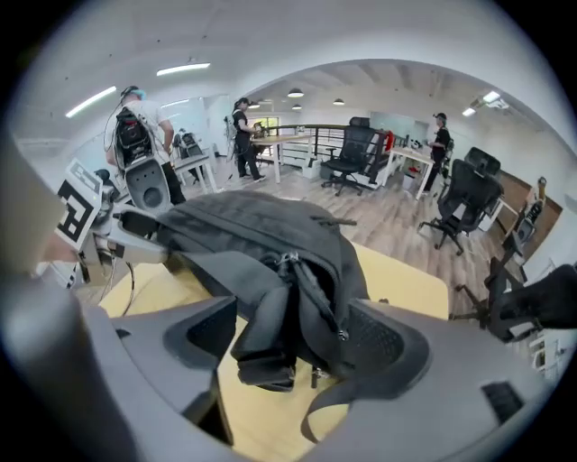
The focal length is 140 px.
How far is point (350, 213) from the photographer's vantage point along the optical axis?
1.63 m

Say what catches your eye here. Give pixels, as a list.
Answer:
- backpack [261,230]

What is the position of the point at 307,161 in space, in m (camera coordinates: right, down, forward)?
(0.319, -1.381, 2.442)

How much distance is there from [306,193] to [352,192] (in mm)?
739

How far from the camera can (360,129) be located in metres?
1.65

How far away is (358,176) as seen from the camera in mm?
2326

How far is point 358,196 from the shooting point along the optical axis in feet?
6.44

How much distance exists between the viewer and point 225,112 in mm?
3377

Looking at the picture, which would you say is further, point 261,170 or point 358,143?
point 261,170

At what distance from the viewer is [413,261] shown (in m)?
1.05

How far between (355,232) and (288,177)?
184.3cm

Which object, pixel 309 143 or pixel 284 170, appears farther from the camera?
pixel 284 170

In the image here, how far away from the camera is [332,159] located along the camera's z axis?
201.8cm

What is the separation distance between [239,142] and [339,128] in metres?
1.85

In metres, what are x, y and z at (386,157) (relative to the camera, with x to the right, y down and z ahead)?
(1.931, -1.529, 2.233)

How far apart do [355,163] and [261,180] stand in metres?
1.76

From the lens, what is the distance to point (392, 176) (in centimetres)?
277.9

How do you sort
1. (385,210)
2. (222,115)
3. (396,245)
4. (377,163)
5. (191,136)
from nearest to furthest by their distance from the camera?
(396,245), (385,210), (377,163), (191,136), (222,115)
